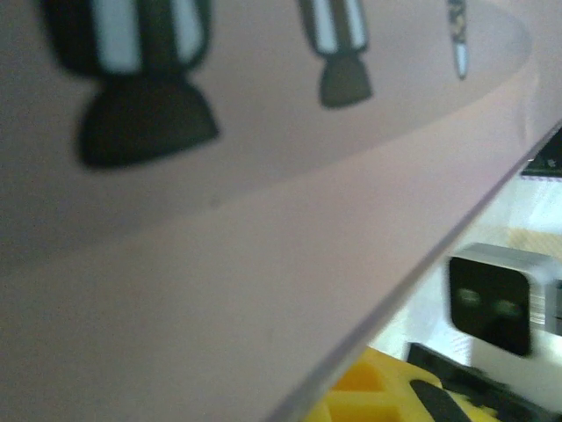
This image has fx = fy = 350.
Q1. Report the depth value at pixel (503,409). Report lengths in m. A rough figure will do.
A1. 0.15 m

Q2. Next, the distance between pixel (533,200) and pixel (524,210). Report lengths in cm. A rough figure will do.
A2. 2 cm

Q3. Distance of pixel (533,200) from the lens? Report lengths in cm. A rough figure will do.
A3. 60 cm

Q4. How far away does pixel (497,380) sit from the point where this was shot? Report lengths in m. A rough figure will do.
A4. 0.17 m

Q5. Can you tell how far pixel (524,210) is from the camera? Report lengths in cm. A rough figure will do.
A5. 61 cm

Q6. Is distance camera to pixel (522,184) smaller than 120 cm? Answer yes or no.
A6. yes

